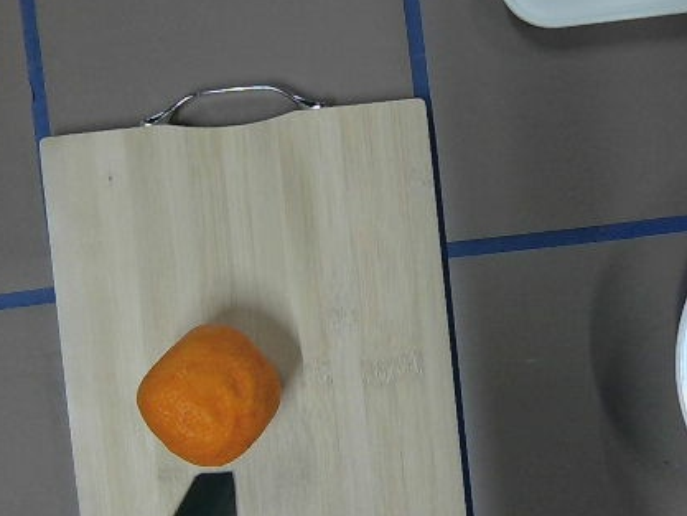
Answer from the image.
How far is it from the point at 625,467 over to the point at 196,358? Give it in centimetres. 27.0 centimetres
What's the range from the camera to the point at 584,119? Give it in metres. 0.454 metres
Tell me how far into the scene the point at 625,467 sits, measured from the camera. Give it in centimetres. 47.1 centimetres
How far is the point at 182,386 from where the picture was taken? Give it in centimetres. 42.6 centimetres
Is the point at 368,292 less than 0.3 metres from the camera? no
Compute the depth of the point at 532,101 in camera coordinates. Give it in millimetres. 456 millimetres
